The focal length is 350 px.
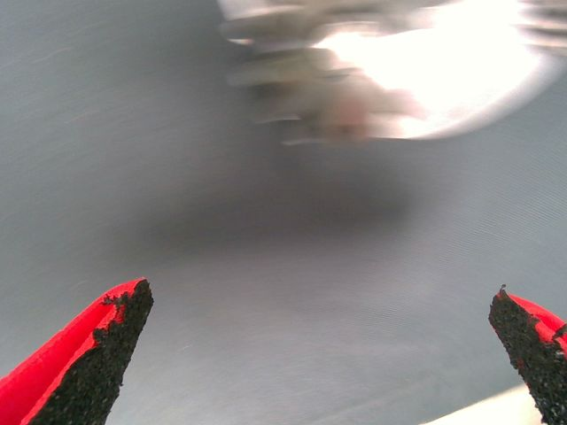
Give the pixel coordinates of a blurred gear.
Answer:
(311, 83)

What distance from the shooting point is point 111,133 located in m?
0.109

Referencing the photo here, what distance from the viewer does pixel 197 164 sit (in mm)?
121

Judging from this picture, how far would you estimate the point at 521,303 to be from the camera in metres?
0.086

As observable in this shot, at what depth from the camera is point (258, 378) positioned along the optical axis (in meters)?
0.192

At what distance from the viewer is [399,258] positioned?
0.167 m

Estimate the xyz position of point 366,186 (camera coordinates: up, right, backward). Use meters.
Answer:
(0.013, 0.031, -0.142)

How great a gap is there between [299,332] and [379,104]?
0.386ft

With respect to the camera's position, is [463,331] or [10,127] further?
[463,331]

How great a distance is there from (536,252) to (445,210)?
0.079m

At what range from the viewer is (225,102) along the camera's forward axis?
113mm

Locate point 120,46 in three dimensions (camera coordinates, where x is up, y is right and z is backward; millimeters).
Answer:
(49, -48, -98)

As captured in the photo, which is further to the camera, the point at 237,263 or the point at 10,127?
the point at 237,263

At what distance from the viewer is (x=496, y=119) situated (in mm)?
136

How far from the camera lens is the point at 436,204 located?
0.509ft

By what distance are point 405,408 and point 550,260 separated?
145 mm

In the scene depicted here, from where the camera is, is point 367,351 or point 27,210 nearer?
point 27,210

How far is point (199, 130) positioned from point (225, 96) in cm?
1.4
